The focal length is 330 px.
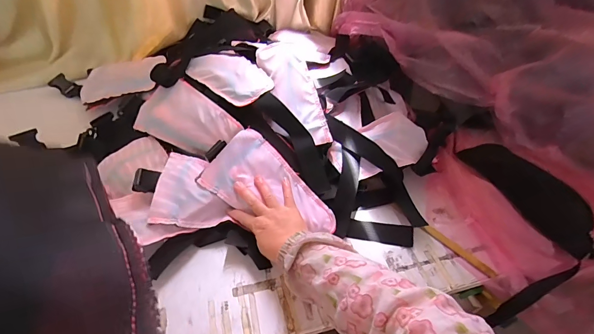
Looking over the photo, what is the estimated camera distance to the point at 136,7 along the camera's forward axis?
85.1cm

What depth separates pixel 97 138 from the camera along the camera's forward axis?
2.178 feet

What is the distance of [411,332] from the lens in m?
0.29

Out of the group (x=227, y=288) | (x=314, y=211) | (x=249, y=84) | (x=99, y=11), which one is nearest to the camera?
(x=227, y=288)

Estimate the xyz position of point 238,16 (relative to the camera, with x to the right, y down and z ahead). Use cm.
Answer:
(-17.9, -45.9, 100.4)

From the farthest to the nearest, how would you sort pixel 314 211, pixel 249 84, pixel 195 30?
pixel 195 30 > pixel 249 84 > pixel 314 211

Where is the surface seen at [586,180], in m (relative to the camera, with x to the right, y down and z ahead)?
(0.627, 0.029, 0.713)

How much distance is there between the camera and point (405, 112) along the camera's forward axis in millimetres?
840

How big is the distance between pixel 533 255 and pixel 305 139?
44.4 cm

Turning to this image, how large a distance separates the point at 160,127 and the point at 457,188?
2.010 ft

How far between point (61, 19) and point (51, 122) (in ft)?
1.07

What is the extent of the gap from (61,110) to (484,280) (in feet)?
3.08

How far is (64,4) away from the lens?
831mm

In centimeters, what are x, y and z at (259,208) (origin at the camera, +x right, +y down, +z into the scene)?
(-6.1, 6.8, 54.1)

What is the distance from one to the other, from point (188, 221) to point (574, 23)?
0.95 meters

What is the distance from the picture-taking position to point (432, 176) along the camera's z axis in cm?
70.6

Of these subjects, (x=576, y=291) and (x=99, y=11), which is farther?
(x=99, y=11)

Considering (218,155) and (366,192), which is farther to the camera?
(366,192)

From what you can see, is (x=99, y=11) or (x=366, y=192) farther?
(x=99, y=11)

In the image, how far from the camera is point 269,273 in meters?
0.55

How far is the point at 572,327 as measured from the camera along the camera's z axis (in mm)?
585

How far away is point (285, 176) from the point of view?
584 millimetres

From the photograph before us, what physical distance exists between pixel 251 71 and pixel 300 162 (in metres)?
0.21
